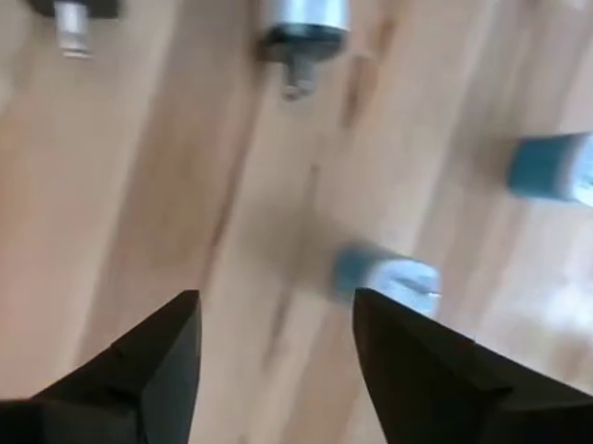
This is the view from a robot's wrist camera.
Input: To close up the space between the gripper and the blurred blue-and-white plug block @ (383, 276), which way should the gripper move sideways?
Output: right
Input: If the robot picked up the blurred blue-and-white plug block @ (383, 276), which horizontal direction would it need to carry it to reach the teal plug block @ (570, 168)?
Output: right
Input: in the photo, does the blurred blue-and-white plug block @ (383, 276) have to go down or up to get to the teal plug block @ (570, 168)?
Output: up
